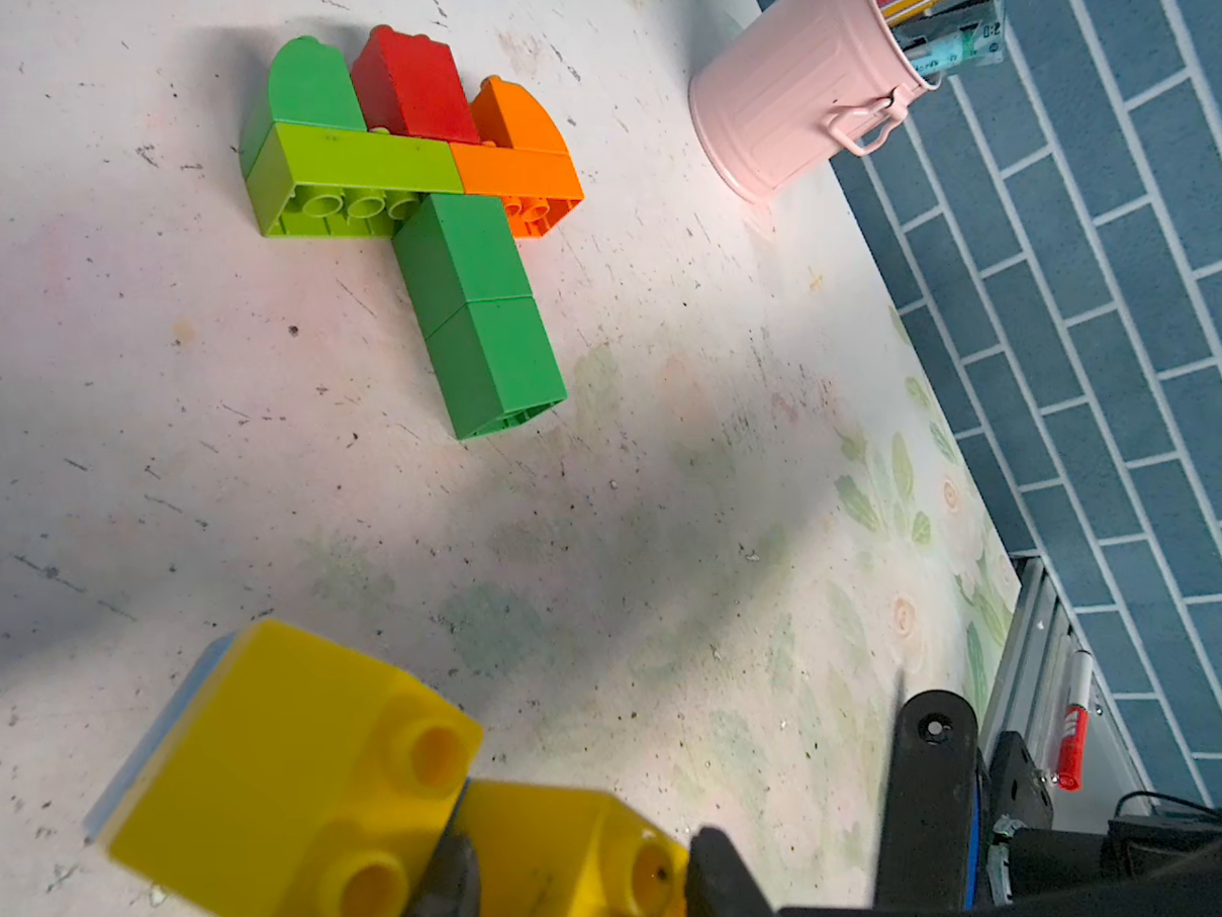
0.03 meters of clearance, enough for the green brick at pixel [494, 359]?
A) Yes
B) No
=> B
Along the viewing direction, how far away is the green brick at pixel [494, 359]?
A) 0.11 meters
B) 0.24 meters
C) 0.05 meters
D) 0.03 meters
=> B
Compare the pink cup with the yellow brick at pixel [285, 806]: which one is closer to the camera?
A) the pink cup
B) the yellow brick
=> B
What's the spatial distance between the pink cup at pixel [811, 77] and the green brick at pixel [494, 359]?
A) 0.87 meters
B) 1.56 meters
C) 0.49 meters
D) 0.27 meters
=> D
